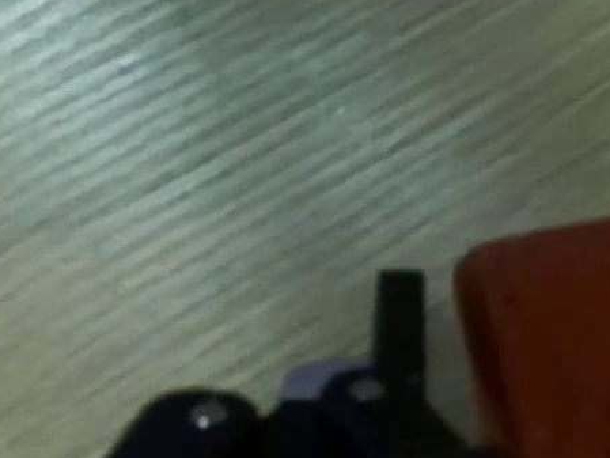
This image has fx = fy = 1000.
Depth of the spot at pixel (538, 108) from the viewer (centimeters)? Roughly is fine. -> Looks like 18 centimeters.
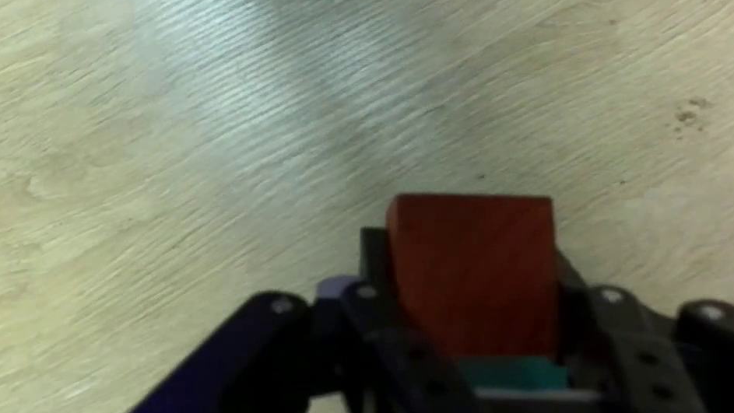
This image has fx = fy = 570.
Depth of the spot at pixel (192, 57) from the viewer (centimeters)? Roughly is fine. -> Looks like 31 centimeters.
